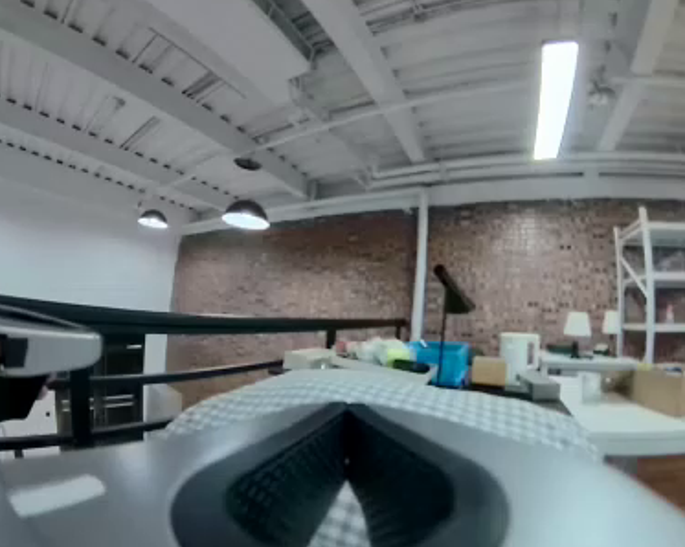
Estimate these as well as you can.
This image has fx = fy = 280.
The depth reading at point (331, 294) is 3.80 m.
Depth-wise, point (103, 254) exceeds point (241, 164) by 1.88 m.
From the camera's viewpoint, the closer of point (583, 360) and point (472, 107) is point (583, 360).
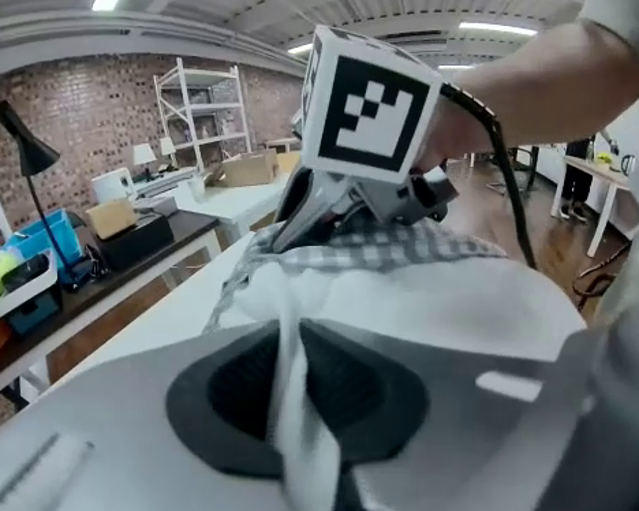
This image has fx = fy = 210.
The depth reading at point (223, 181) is 0.99 m.
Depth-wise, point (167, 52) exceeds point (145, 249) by 0.98 m.
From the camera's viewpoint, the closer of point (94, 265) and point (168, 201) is point (94, 265).
